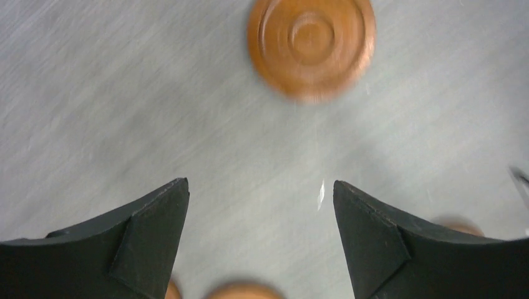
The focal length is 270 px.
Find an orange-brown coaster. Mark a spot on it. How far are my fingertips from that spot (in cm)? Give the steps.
Where the fingertips would meet: pixel (259, 183), depth: about 14.9 cm
Orange-brown coaster: pixel (311, 35), depth: about 23.1 cm
Forward = object depth - fingertip depth = 23.1 - 14.9 = 8.2 cm
Right of the fingertips: about 4.3 cm
Down from the fingertips: about -11.7 cm
Straight-line distance = sqrt(forward^2 + right^2 + down^2) = sqrt(8.2^2 + 4.3^2 + (-11.7)^2) = 14.9 cm
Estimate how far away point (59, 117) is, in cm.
25.2
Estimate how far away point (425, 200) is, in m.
0.28
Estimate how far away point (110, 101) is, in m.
0.25
